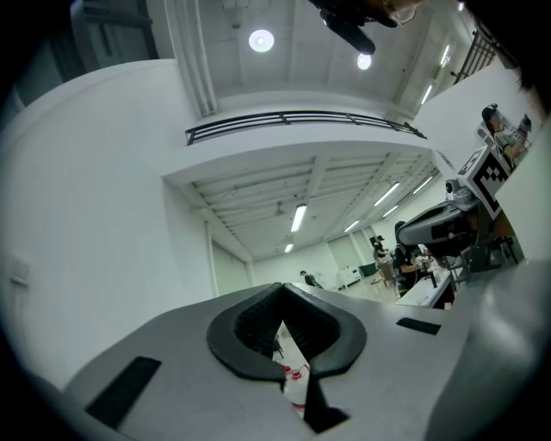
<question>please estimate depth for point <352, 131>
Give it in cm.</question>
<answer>Its depth is about 160.3 centimetres.</answer>
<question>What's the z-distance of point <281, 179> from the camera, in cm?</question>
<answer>Somewhere near 219.6 centimetres.</answer>
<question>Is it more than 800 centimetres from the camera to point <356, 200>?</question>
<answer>no</answer>
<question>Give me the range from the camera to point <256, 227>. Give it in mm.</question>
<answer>Its depth is about 3416 millimetres.</answer>
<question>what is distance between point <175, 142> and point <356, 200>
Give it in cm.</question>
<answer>Straight line: 442.9 centimetres.</answer>
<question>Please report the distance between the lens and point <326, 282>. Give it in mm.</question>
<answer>Roughly 5394 millimetres from the viewpoint.</answer>
